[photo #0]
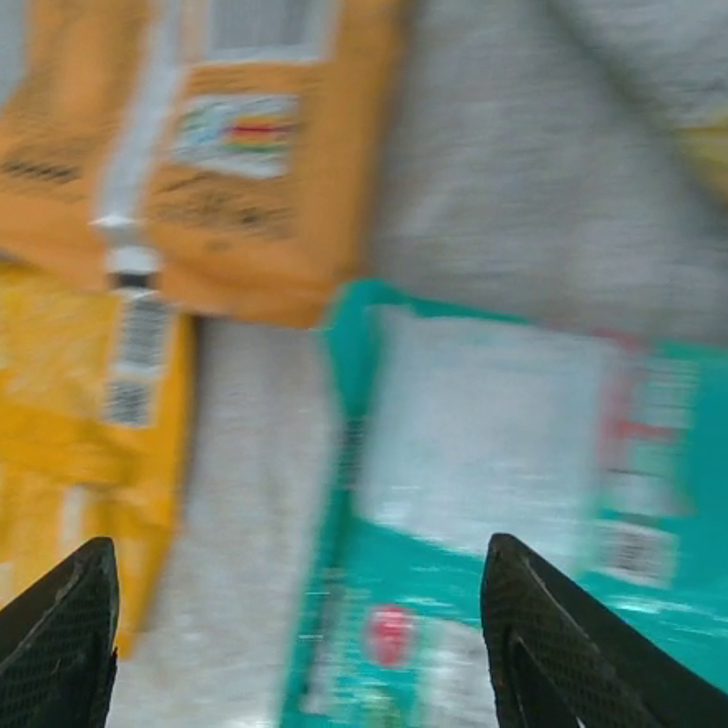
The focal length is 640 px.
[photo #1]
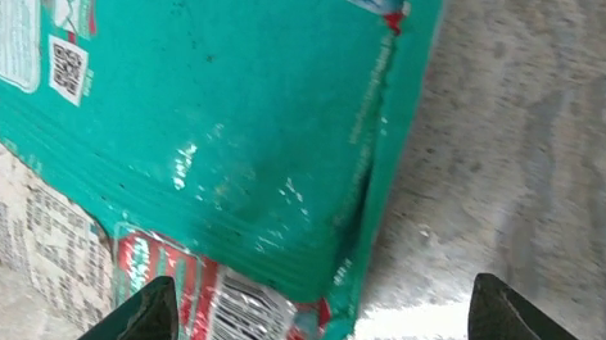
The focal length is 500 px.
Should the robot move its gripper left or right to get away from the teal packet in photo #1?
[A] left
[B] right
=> B
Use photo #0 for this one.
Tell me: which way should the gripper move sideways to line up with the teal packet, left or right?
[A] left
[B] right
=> B
